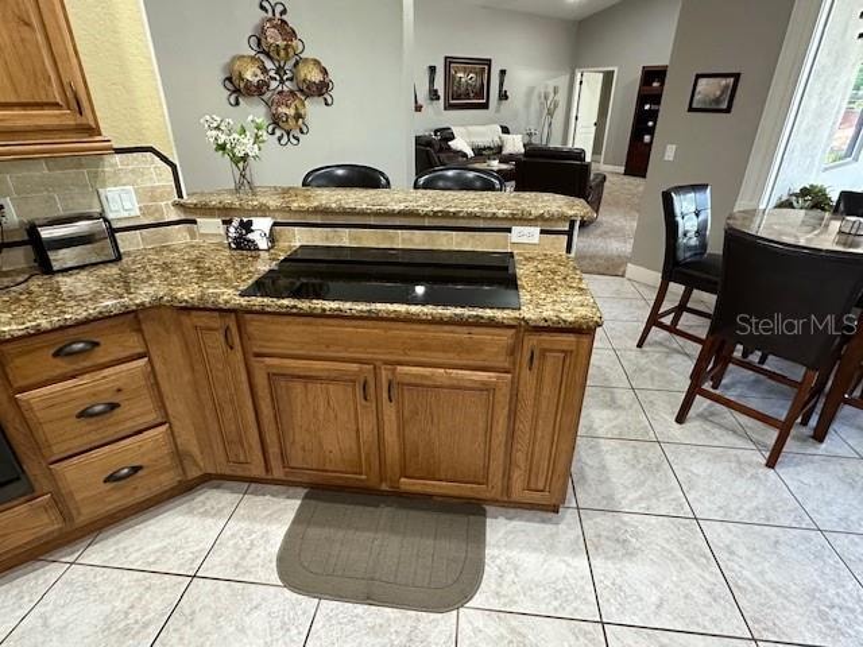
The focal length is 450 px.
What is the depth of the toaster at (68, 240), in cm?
162.8
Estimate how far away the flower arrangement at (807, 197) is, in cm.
295.5
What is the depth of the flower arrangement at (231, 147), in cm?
184.1
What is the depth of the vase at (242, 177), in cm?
203.3
